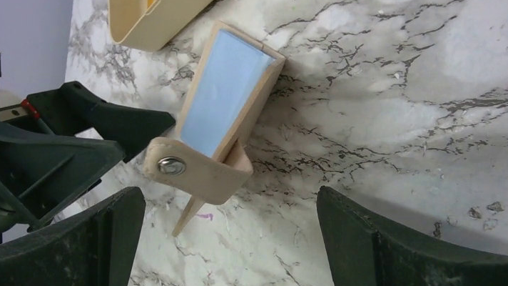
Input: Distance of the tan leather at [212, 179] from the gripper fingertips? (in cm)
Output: 2.0 cm
